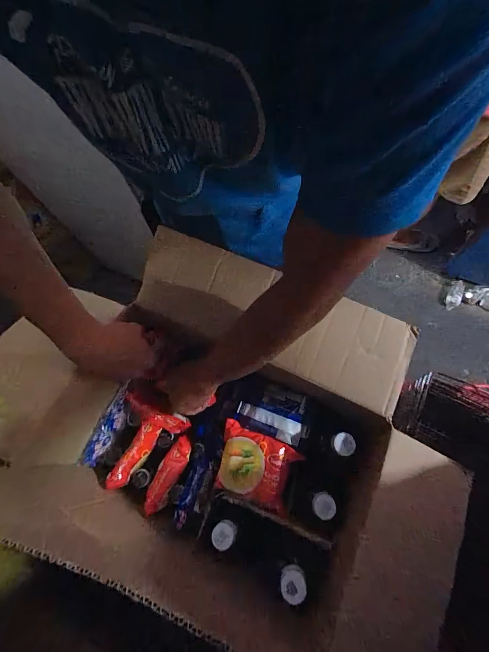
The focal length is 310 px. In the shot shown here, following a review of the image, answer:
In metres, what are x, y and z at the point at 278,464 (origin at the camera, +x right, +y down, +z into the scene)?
(0.054, 0.199, 0.462)

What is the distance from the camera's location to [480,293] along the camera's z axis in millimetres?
1209

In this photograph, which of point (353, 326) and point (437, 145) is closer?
point (437, 145)

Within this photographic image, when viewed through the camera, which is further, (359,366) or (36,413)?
(36,413)

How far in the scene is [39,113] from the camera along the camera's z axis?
43.4cm

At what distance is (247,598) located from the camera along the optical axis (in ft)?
1.53

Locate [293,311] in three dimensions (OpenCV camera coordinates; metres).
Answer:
(0.052, -0.016, 0.309)

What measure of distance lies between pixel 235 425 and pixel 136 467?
181 millimetres

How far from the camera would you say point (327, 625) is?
0.42m

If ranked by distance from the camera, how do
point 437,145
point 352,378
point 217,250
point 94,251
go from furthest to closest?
1. point 94,251
2. point 217,250
3. point 352,378
4. point 437,145

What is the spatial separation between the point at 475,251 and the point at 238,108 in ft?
4.95

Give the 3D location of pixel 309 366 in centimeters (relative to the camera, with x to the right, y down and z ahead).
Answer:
(9.2, 5.4, 41.9)

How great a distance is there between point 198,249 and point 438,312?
1.22 meters

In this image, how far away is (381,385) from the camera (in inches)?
15.57

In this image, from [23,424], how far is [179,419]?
0.22 meters

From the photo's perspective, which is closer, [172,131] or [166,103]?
[166,103]

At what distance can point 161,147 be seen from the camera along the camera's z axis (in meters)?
0.27

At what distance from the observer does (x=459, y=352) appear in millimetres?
1190

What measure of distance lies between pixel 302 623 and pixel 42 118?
30.77 inches

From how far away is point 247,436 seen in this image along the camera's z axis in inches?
19.26

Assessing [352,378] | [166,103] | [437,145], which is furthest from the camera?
[352,378]

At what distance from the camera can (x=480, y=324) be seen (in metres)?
1.18

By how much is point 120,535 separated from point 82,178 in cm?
54.9
